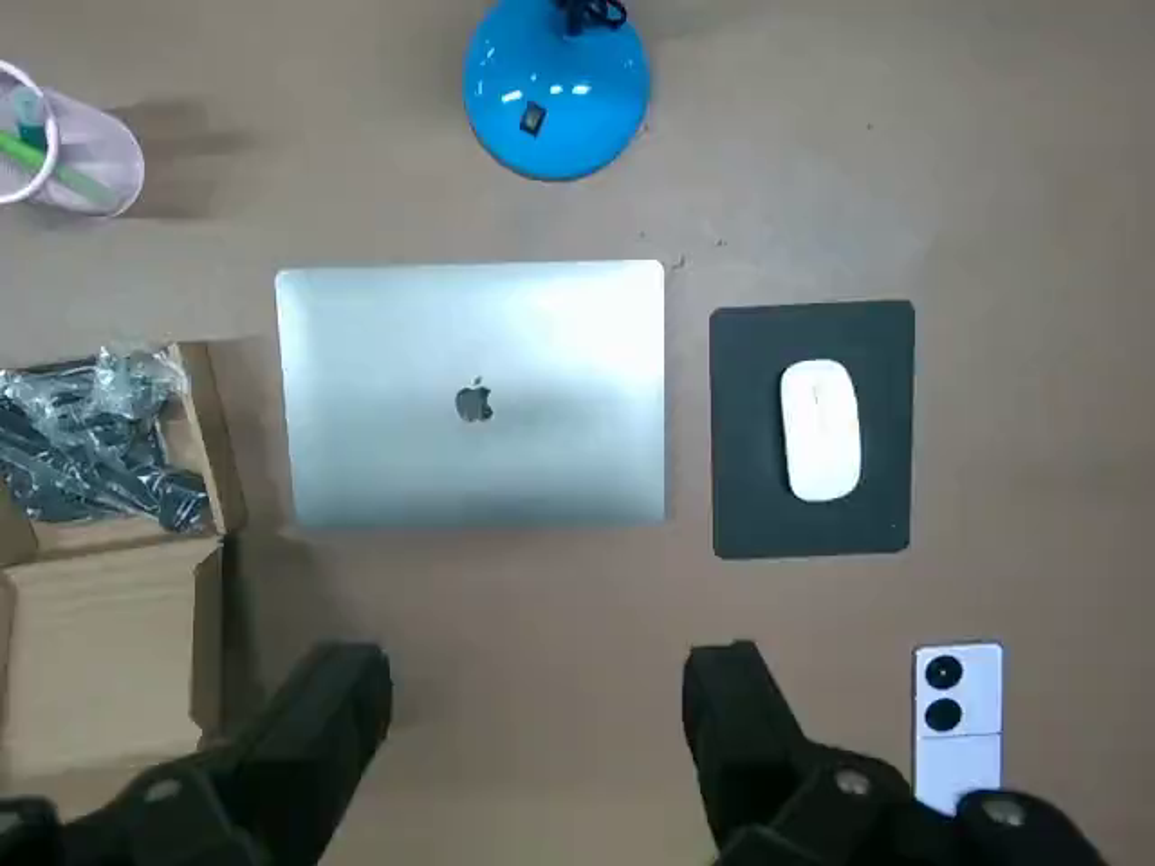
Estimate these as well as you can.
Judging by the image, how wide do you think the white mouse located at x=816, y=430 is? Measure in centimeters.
6.0 cm
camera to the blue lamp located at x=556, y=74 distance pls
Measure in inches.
20.5 in
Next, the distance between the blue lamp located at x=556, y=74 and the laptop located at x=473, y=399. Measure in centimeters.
25.5 cm
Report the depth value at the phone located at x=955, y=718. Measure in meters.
0.602 m
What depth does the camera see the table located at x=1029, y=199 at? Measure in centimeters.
53.8 cm
